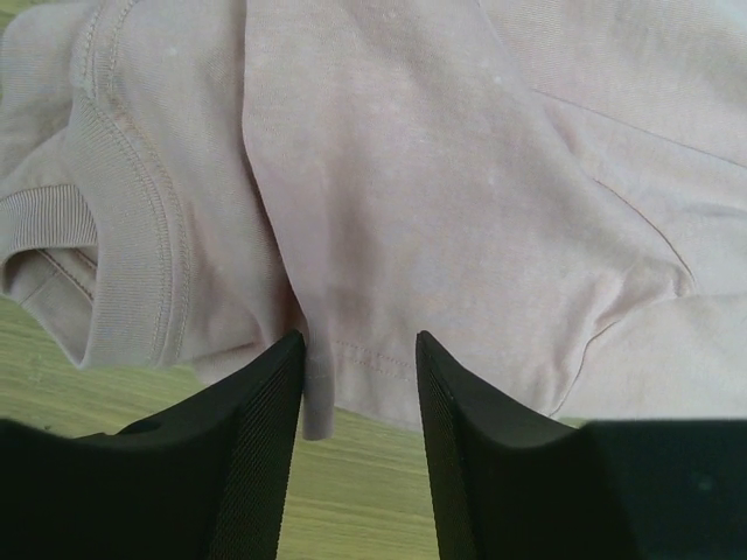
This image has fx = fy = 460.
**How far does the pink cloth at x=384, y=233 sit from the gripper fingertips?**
1.7in.

